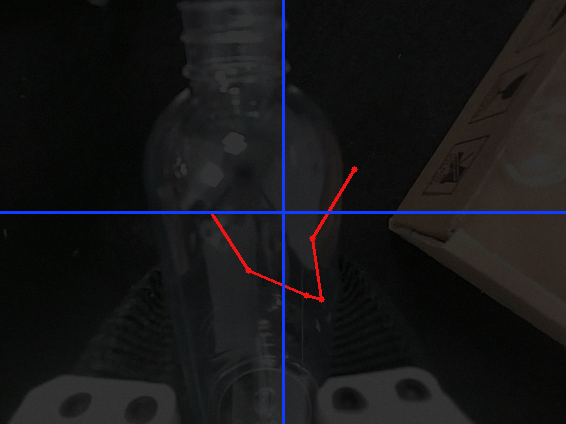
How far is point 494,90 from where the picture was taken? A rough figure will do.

139 millimetres.

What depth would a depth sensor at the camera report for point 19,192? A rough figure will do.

154 millimetres.

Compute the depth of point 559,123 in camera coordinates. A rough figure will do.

157 millimetres.

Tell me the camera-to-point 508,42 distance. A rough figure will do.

154 millimetres.

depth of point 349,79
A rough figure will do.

154 millimetres.

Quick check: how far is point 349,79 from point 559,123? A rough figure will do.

84 millimetres.

